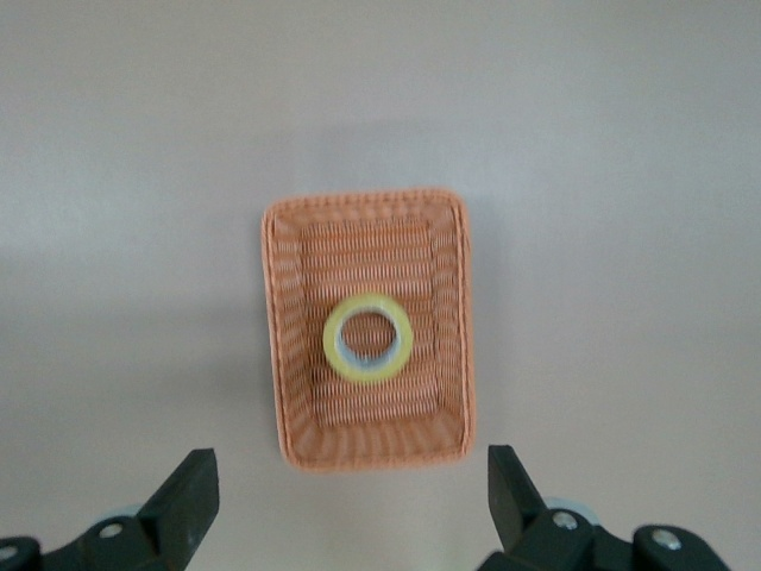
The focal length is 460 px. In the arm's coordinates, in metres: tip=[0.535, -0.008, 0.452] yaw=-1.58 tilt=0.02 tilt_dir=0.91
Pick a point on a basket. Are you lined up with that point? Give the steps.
Basket: at (285, 357)
Going straight down, the gripper lands at: (377, 299)
Gap right in the image ~ -0.113 m
Gap up in the image ~ -0.068 m
Image right, in the arm's axes = (cos(yaw), sin(yaw)) = (cos(-1.58), sin(-1.58)) = (-0.009, -1.000)
Image up, in the arm's axes = (-sin(yaw), cos(yaw)) = (1.000, -0.009)
Move = gap right * image right + gap up * image up = -0.113 * (-0.009, -1.000) + (-0.068) * (1.000, -0.009) = (-0.067, 0.114) m
New position = tip + move = (0.535, -0.008) + (-0.067, 0.114) = (0.468, 0.106) m
Length of the move = sqrt((-0.067)**2 + 0.114**2) = 0.132 m
Lined up (within 0.02 m)? 0.132 >= 0.02, so no
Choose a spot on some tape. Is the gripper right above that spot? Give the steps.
Tape: at (370, 339)
Going straight down, the gripper lands at: (377, 299)
Gap right in the image ~ -0.010 m
Gap up in the image ~ -0.056 m
Image right, in the arm's axes = (cos(yaw), sin(yaw)) = (cos(-1.58), sin(-1.58)) = (-0.009, -1.000)
Image up, in the arm's axes = (-sin(yaw), cos(yaw)) = (1.000, -0.009)
Move = gap right * image right + gap up * image up = -0.010 * (-0.009, -1.000) + (-0.056) * (1.000, -0.009) = (-0.056, 0.011) m
New position = tip + move = (0.535, -0.008) + (-0.056, 0.011) = (0.479, 0.003) m
Length of the move = sqrt((-0.056)**2 + 0.011**2) = 0.057 m
Lined up (within 0.02 m)? 0.057 >= 0.02, so no
